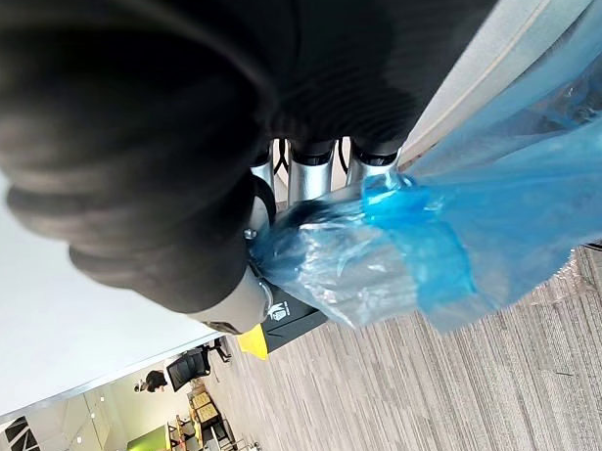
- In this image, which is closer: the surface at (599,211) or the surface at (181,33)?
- the surface at (181,33)
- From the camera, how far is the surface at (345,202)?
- 10.1 cm
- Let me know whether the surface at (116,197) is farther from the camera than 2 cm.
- yes
